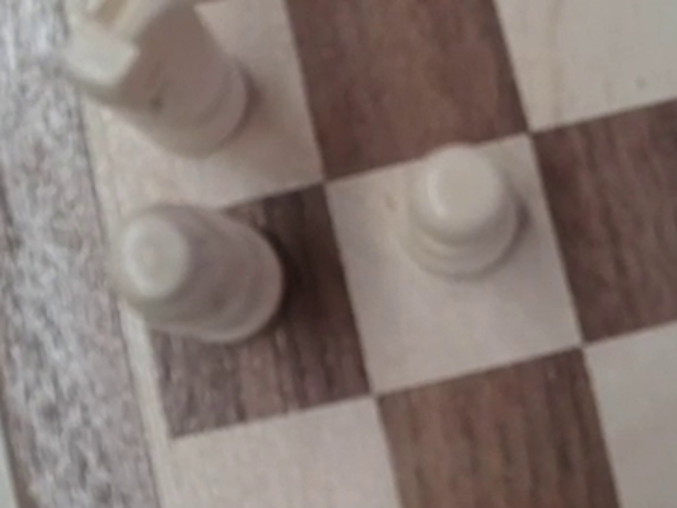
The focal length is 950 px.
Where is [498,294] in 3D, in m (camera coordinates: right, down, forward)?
(0.022, 0.006, 0.130)

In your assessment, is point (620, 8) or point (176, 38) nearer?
point (176, 38)

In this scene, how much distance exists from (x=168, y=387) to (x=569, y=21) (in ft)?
0.255

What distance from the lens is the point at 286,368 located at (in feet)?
0.434

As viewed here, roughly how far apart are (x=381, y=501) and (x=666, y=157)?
63mm

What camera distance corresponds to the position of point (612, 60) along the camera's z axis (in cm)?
13.2

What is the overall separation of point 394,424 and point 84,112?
0.064 metres

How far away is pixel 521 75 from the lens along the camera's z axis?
133 mm

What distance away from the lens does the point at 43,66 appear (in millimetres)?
140

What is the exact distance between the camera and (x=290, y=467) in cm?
13.1

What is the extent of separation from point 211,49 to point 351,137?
2.6 centimetres

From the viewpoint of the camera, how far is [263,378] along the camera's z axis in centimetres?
13.2

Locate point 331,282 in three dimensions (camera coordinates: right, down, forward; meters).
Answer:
(-0.001, 0.004, 0.133)

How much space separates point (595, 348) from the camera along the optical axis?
0.128 metres

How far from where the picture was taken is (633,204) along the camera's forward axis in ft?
0.426

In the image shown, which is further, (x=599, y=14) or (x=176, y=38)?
(x=599, y=14)

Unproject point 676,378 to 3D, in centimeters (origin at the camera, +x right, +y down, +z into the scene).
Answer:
(4.7, 1.7, 12.7)

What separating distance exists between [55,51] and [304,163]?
4.3 centimetres

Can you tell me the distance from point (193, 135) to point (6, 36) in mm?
39

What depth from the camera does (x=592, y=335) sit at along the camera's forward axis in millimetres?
129

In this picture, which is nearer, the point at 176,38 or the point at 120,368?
the point at 176,38
